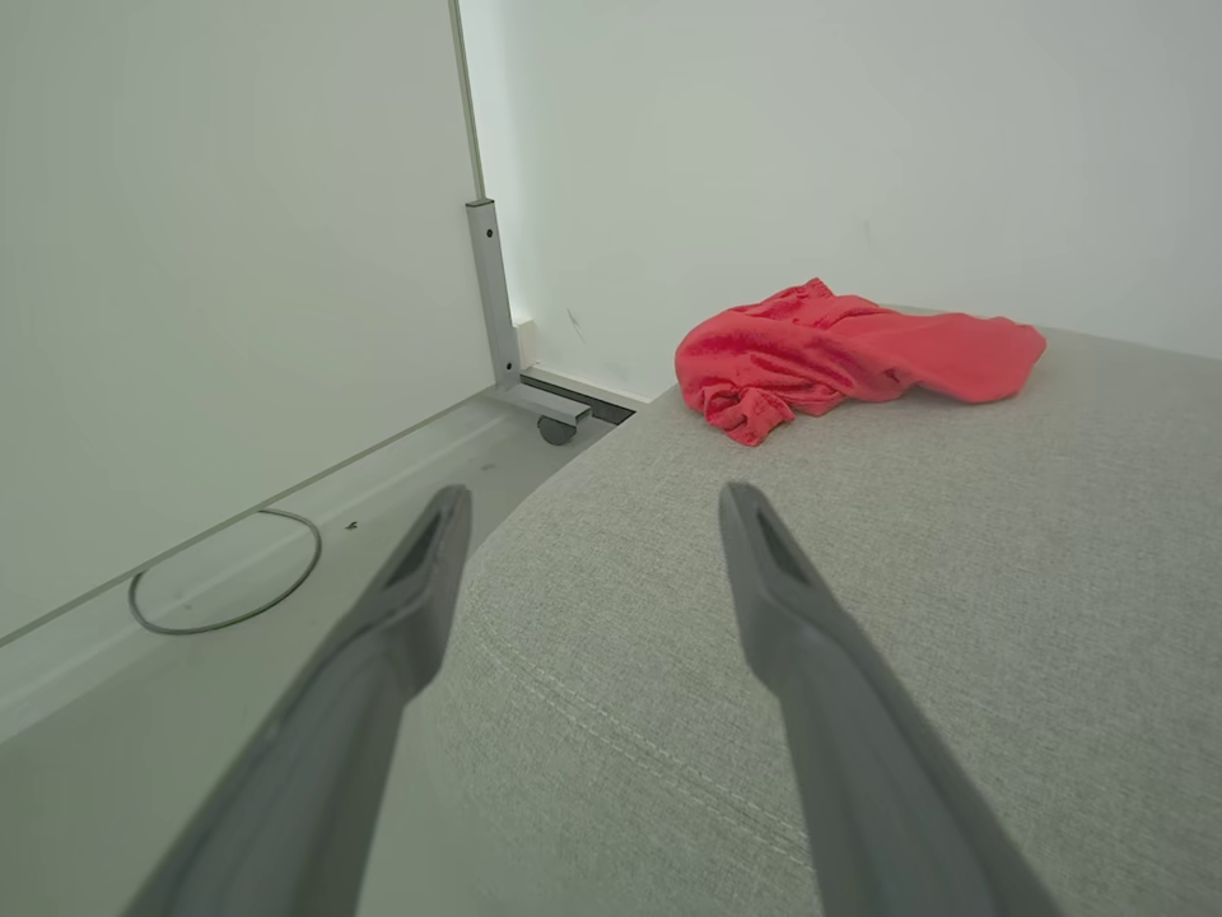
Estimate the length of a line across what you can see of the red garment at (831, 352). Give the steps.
Actual span ≈ 21.9 cm
Edge pixels: (679, 381), (1010, 320)
Apparent span = sqrt((1010 - 679)^2 + (381 - 320)^2) = 337 px
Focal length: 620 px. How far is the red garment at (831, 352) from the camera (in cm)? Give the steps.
Depth = focal length * actual span / apparent span = 620 * 21.9 / 337 = 40.3 cm
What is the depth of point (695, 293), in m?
0.859
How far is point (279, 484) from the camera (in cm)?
81.6
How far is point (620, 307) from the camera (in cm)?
94.6
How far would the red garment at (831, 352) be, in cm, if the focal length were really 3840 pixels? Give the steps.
Depth = focal length * actual span / apparent span = 3840 * 21.9 / 337 = 249.5 cm
